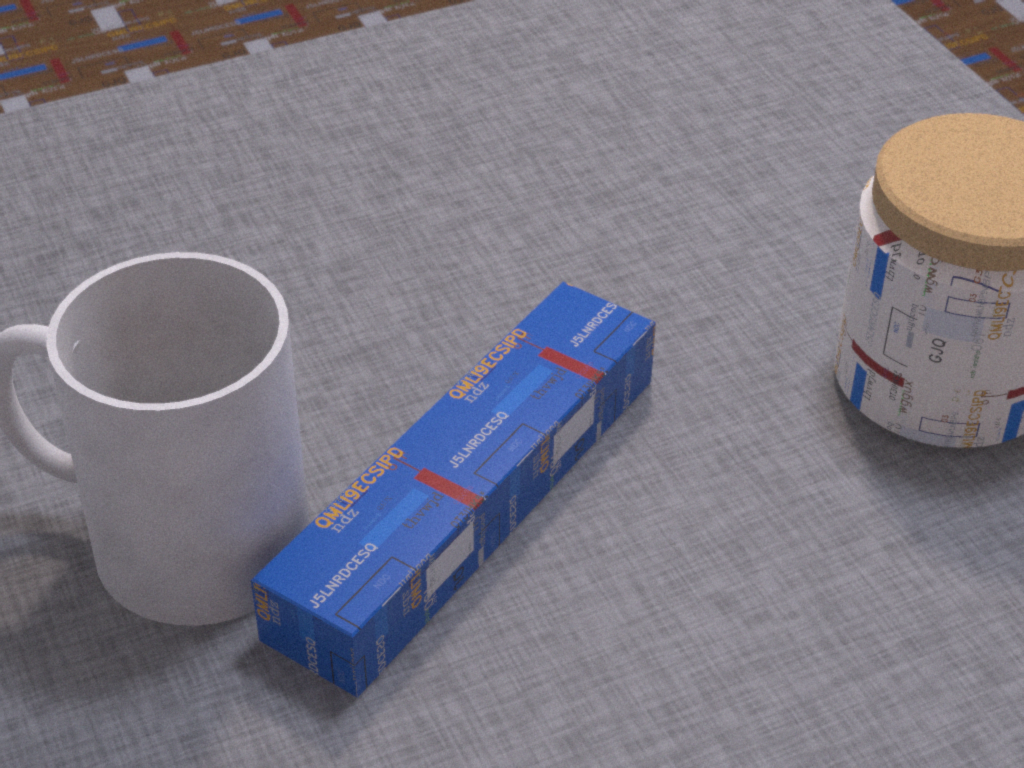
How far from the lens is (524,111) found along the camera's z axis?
87.8 cm

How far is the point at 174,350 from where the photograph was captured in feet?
2.156

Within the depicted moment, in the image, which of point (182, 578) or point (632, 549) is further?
point (632, 549)

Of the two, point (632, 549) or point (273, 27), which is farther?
point (273, 27)

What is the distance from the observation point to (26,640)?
2.100 feet

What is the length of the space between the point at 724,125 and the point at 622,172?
0.206 ft

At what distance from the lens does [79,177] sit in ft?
2.749

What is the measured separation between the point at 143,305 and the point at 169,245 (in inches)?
6.59

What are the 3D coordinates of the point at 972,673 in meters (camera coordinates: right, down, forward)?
(0.159, 0.100, 0.632)

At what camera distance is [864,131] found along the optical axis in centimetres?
86.8

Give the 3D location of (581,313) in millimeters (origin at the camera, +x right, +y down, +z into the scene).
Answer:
(27, -28, 718)

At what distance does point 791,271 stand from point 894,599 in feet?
0.608

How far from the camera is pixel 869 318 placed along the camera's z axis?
0.691 metres

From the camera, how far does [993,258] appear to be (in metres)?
0.645

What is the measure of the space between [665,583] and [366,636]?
0.117m

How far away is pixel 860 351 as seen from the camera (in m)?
0.704

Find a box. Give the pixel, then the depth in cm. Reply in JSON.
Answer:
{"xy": [452, 488], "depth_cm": 64.8}

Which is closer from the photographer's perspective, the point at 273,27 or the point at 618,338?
the point at 618,338
